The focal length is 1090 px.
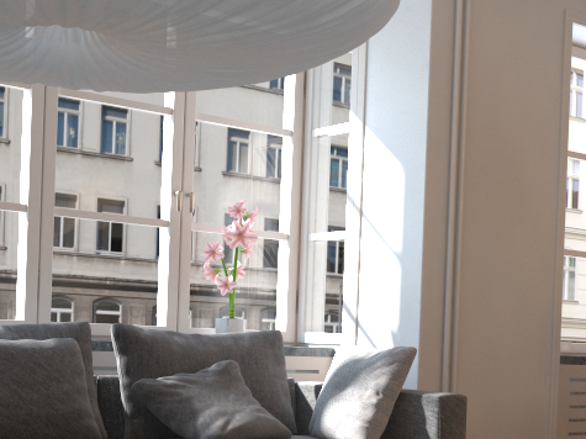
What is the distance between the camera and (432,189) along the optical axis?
4.95m

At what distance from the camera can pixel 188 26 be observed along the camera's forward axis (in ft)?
7.37

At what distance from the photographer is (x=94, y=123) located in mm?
54611

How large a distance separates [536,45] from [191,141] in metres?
1.74

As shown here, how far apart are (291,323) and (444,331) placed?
3.22ft

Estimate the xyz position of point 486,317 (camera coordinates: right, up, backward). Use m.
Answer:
(0.92, -0.46, -5.10)

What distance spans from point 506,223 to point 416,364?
867mm

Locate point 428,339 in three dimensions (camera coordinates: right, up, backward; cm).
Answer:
(61, -54, -488)

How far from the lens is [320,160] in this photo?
32757 millimetres

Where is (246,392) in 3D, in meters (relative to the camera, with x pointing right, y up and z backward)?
(-0.19, -0.70, -4.41)

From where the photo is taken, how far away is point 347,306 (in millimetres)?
5293

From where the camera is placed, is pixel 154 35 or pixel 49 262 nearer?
pixel 154 35

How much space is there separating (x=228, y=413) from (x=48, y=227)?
1.30 m

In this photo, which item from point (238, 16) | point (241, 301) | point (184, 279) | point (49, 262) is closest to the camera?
point (238, 16)

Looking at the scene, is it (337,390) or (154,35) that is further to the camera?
(337,390)

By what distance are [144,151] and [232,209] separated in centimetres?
5009

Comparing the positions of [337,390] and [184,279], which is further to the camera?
[184,279]

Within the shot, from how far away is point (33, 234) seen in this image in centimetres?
486

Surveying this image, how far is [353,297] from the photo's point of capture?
526cm

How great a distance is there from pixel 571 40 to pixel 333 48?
3302 mm

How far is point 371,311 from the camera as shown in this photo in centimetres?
514

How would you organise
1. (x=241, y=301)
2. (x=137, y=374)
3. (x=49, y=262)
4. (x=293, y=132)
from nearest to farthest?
1. (x=137, y=374)
2. (x=49, y=262)
3. (x=293, y=132)
4. (x=241, y=301)

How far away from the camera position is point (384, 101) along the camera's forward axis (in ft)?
17.1
